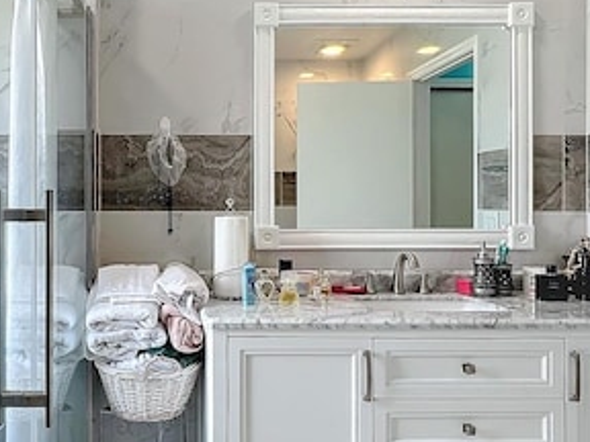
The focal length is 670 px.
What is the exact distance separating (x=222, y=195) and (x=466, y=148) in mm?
931

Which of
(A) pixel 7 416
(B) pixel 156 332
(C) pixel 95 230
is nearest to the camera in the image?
(A) pixel 7 416

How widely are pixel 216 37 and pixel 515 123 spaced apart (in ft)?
3.81

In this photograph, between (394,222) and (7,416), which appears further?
(394,222)

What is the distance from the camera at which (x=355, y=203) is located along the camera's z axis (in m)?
2.59

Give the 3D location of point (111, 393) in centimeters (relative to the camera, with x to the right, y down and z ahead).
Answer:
(-57, 54, 199)

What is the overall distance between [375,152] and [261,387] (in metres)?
1.07

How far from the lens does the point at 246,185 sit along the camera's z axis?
2.50m

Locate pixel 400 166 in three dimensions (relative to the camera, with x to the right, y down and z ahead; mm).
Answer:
(376, -204, 2626)

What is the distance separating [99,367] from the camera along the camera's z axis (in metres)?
1.97

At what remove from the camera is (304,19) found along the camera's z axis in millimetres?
2509

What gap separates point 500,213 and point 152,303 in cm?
141

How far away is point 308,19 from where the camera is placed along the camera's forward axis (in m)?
2.51

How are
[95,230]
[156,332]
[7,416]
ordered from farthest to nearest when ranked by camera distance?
[95,230] → [156,332] → [7,416]

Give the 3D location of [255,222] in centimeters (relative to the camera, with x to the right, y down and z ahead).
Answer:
(-16, 0, 249)

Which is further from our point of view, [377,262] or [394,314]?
[377,262]

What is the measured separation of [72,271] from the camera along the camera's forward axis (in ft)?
6.18

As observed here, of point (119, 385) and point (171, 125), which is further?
point (171, 125)

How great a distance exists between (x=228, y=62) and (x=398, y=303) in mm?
1061

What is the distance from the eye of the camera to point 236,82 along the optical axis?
8.16 ft

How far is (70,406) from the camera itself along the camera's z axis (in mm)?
1941

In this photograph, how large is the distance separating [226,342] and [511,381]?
32.1 inches

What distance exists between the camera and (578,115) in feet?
9.01
